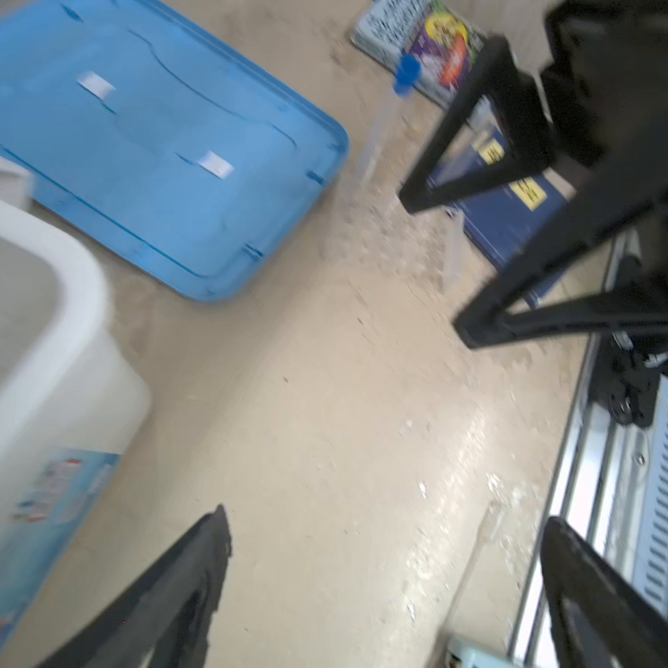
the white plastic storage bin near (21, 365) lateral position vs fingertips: left: 12.7 cm
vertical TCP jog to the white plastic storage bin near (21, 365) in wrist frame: up: 1.6 cm
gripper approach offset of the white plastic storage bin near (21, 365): 5.2 cm
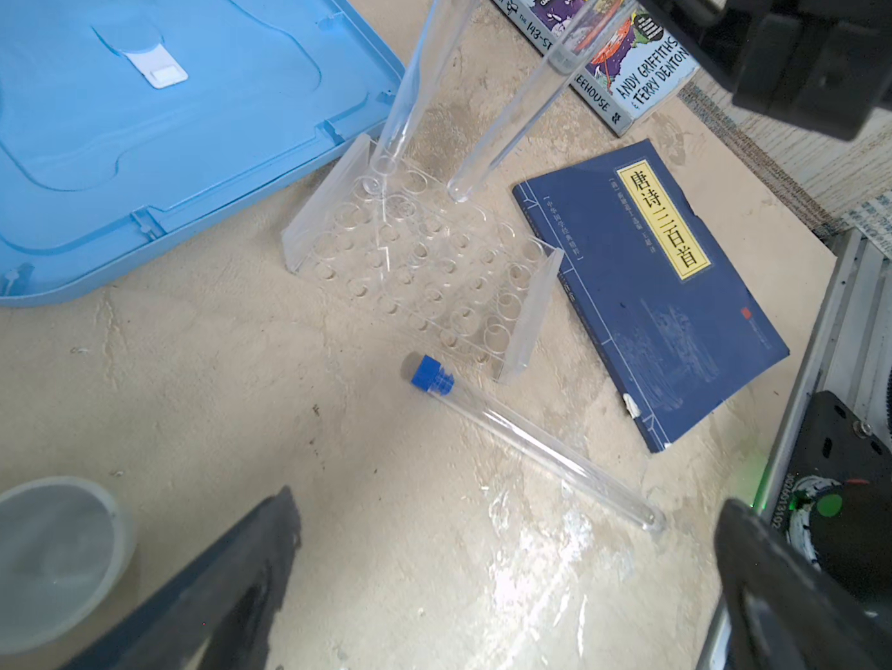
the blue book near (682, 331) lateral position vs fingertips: right: 12.4 cm
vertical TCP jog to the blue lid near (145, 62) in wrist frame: up: 7.9 cm
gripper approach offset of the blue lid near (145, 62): 21.0 cm
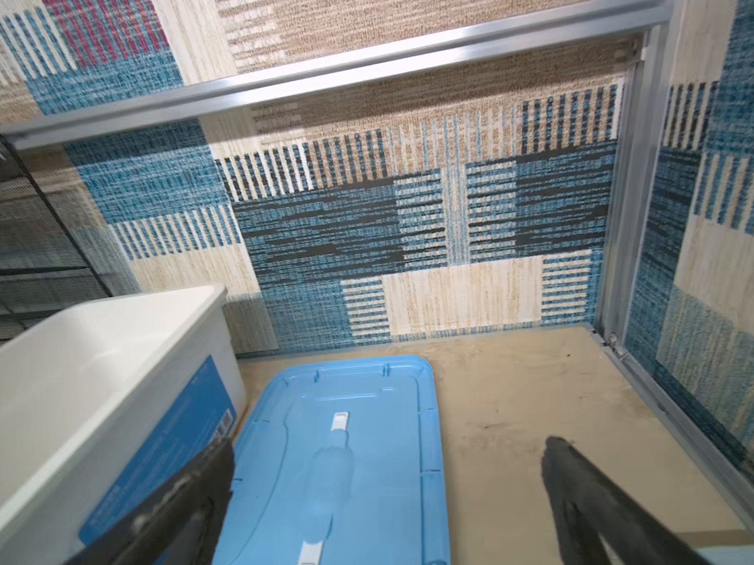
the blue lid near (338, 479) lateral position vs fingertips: left: 5.1 cm
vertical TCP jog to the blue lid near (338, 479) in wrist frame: down: 24.5 cm
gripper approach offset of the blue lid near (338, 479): 15.2 cm
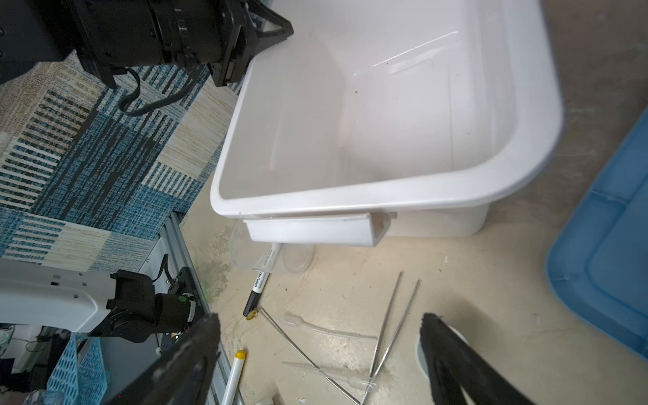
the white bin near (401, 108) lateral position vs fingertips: right: 12.0 cm
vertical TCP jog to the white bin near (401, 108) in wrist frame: up: 4.9 cm
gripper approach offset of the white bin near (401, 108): 28.4 cm
